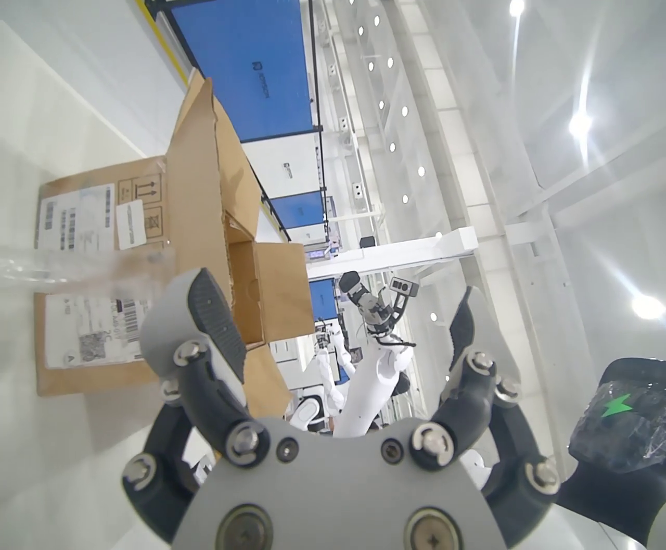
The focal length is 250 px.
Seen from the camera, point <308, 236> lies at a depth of 219.1 inches.
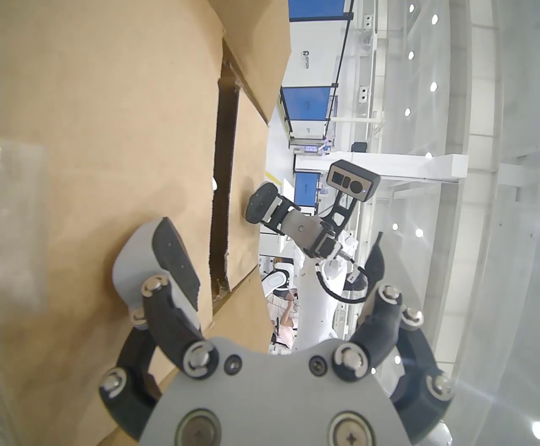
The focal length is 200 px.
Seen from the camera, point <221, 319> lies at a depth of 8.3 inches.
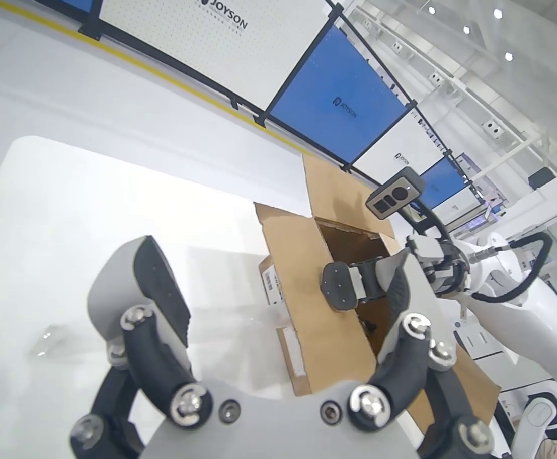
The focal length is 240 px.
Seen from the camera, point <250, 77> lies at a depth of 85.6 inches.
